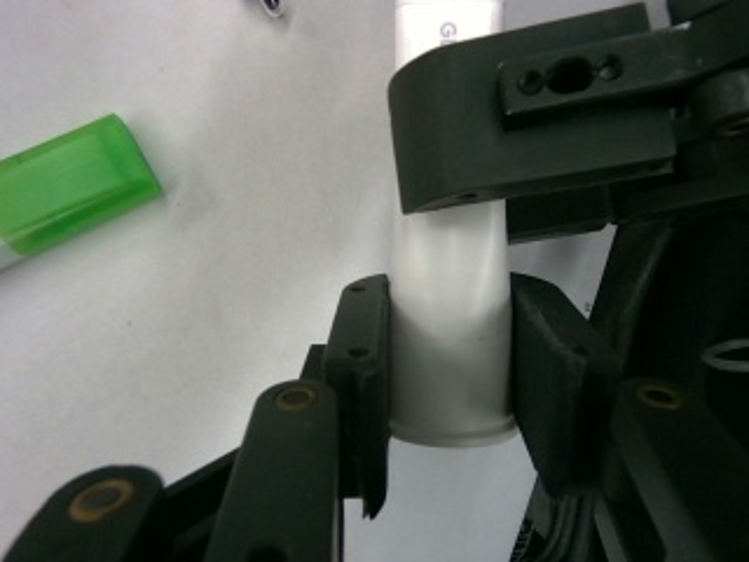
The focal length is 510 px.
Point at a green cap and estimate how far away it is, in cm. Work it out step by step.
Pixel: (55, 190)
Edge pixels: (40, 146), (81, 233)
Apparent span = sqrt((81 - 40)^2 + (233 - 146)^2) = 96 px
True span: about 2.4 cm
Distance = focal length * true span / apparent span = 510 * 2.4 / 96 = 12.8 cm
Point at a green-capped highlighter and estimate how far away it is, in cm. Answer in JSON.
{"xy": [24, 204], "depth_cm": 12.9}
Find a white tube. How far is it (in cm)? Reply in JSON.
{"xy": [450, 317], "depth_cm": 7.9}
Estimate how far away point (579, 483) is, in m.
0.067
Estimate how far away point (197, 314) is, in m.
0.153
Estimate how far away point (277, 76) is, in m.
0.155
